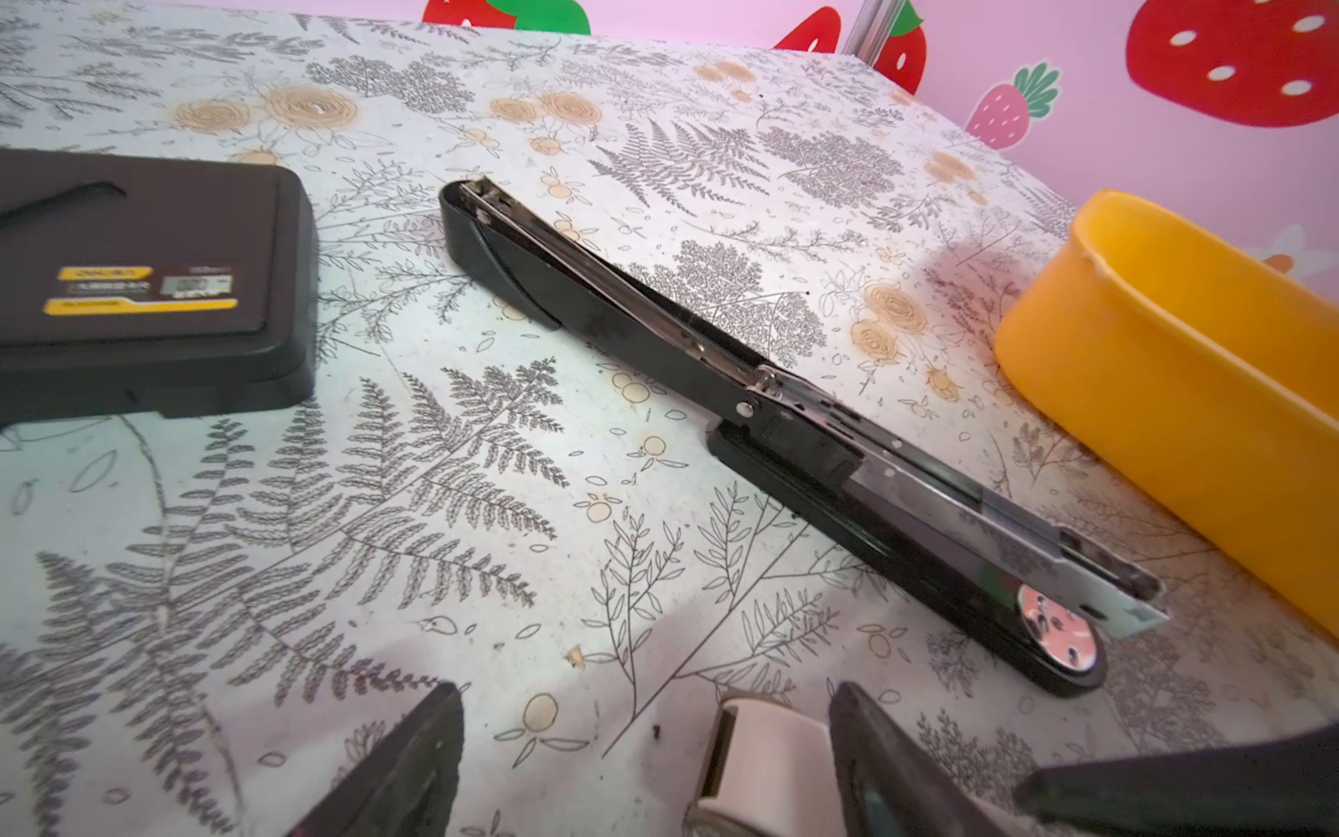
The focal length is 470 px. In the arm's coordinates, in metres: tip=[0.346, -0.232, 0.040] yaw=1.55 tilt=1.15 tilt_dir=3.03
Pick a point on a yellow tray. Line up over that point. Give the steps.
Yellow tray: at (1160, 349)
Going straight down, the gripper lands at: (618, 738)
Error right in the picture ≈ 0.213 m
Error up in the picture ≈ 0.127 m
Picture right, in the arm's axes = (cos(yaw), sin(yaw)) = (cos(1.55), sin(1.55)) = (0.021, 1.000)
Picture up, in the arm's axes = (-sin(yaw), cos(yaw)) = (-1.000, 0.021)
Move = error right × picture right + error up × picture up = 0.213 × (0.021, 1.000) + 0.127 × (-1.000, 0.021) = (-0.123, 0.216) m
New position = tip + move = (0.346, -0.232) + (-0.123, 0.216) = (0.223, -0.016) m
Length of the move = √((-0.123)² + 0.216²) = 0.249 m
Already lined up (within 0.02 m)? 0.249 ≥ 0.02, so no
